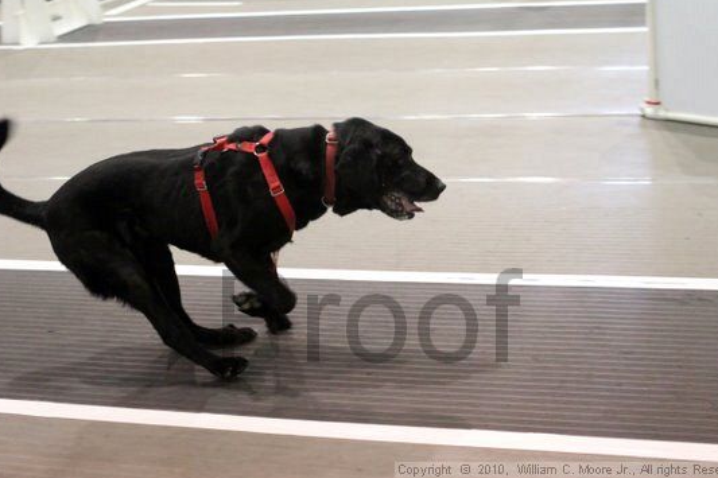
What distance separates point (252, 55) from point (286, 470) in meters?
5.54

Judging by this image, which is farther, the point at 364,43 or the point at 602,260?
the point at 364,43

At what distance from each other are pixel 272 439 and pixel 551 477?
806mm

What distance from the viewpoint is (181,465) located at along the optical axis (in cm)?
264

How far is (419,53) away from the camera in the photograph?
7255 millimetres

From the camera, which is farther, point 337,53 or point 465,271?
point 337,53

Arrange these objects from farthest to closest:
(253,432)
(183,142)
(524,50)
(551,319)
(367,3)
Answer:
(367,3) → (524,50) → (183,142) → (551,319) → (253,432)

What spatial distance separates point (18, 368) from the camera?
10.7 feet

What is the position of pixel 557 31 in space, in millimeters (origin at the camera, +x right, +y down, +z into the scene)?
(1586, -1661, 7486)

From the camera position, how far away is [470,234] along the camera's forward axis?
4.09 m

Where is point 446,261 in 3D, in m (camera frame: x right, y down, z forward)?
(0.36, 0.09, 3.83)

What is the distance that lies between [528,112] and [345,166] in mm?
3140

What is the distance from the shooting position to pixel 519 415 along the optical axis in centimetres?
276

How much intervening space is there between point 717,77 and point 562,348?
2.61m

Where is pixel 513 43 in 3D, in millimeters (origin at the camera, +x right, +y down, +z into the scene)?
(1205, -1520, 7276)

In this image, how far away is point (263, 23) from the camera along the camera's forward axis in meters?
8.76

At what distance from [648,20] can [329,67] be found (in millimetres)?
2577

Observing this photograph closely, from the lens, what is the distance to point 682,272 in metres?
3.57

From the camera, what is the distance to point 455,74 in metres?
6.63

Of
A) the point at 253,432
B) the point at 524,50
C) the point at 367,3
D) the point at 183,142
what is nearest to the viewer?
the point at 253,432

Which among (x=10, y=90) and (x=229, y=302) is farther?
(x=10, y=90)

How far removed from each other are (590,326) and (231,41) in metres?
5.72

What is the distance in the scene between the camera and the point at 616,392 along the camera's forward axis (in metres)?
2.82
